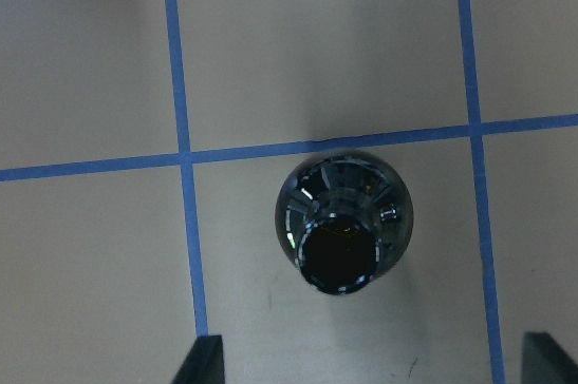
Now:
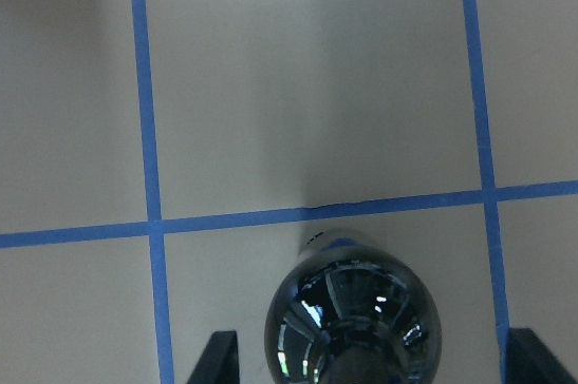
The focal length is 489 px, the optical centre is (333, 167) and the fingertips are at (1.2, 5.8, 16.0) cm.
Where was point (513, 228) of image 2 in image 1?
[496, 158]
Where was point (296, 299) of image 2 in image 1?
[296, 188]
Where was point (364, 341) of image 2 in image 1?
[349, 207]
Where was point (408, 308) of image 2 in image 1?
[387, 196]
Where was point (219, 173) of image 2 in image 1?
[240, 111]
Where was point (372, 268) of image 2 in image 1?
[362, 163]
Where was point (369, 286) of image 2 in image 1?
[357, 174]
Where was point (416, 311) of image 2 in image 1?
[394, 200]
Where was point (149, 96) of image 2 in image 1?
[178, 44]
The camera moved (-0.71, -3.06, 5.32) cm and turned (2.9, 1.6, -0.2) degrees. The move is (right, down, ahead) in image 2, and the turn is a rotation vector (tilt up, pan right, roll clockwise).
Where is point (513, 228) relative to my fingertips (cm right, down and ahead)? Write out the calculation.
In image 1: (496, 158)
Lens distortion: small
Without the rotation = (496, 158) rotated by (-2.9, -1.6, 0.2) degrees = (481, 183)
Shift in y = 183 − 228 = -45 px
Pixels from centre = 183 − 167 = 16 px
Depth = (focal length × move down − pixels from centre × move ahead) / shift = (489 × (-3.06) − 16 × 5.32) / (-45) = (-1496.34 − 85.12) / (-45) = -1581.46 / (-45) = 35.1 cm
Right of the camera = (x − centre x) × depth / focal length = (513 − 333) × 35.1 / 489 = 12.9 cm
Down from the camera = (y − centre y) × depth / focal length = (228 − 167) × 35.1 / 489 = 4.4 cm
From the fingertips = (right, down, depth) − fingertips = (12.9, 4.4, 35.1) − (1.2, 5.8, 16.0) = (11.7, -1.4, 19.1) cm
Between the fingers? no
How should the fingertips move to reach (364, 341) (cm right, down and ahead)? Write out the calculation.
In image 1: (349, 207)
Lens distortion: small
Without the rotation = (349, 207) rotated by (-2.9, -1.6, 0.2) degrees = (335, 232)
Shift in y = 232 − 341 = -109 px
Pixels from centre = 232 − 167 = 65 px
Depth = (focal length × move down − pixels from centre × move ahead) / shift = (489 × (-3.06) − 65 × 5.32) / (-109) = (-1496.34 − 345.8) / (-109) = -1842.14 / (-109) = 16.9 cm
Right of the camera = (x − centre x) × depth / focal length = (364 − 333) × 16.9 / 489 = 1.1 cm
Down from the camera = (y − centre y) × depth / focal length = (341 − 167) × 16.9 / 489 = 6.0 cm
From the fingertips = (right, down, depth) − fingertips = (1.1, 6.0, 16.9) − (1.2, 5.8, 16.0) = (-0.1, 0.2, 0.9) cm
Between the fingers? maybe
